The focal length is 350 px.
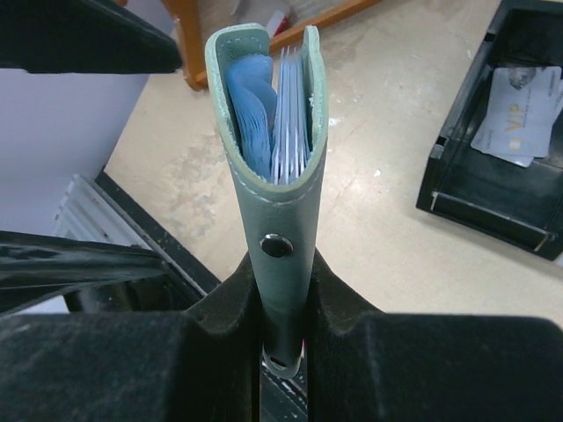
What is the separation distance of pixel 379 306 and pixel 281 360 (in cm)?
28.6

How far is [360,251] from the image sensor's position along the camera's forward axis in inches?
15.22

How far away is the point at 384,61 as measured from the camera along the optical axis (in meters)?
0.39

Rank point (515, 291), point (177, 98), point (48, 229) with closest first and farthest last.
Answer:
point (515, 291), point (177, 98), point (48, 229)

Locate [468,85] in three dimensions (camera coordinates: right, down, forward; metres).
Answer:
(0.147, -0.106, 0.278)

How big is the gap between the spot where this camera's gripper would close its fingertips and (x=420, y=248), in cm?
25.3

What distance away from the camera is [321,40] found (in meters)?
0.43

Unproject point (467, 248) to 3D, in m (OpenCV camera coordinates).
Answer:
(0.178, 0.032, 0.340)

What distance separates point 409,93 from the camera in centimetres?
37.7

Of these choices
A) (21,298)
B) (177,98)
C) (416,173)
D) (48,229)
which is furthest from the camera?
(48,229)

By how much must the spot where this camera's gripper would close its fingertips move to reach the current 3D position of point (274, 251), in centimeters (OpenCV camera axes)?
(-0.2, -0.8, -7.5)

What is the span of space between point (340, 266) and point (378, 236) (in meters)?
0.06

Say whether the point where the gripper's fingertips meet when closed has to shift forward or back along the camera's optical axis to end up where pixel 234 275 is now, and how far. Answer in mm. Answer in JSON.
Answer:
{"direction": "back", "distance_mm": 42}

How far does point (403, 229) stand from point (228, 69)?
314mm

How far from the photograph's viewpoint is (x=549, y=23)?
27.0cm

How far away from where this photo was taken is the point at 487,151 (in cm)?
33.4

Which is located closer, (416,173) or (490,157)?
(490,157)

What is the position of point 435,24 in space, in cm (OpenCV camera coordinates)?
(16.0, -20.8, 37.1)

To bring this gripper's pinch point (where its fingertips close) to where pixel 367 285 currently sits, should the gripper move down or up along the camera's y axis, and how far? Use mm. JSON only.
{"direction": "down", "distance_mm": 61}

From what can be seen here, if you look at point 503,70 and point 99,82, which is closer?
point 503,70

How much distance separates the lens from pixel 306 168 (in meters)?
0.07

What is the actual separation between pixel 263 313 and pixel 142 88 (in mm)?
615

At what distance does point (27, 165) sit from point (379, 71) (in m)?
0.54

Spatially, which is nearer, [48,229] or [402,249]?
[402,249]

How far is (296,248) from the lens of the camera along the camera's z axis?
7.5 centimetres

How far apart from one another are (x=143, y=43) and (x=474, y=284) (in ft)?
1.12

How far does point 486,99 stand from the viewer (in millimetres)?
338
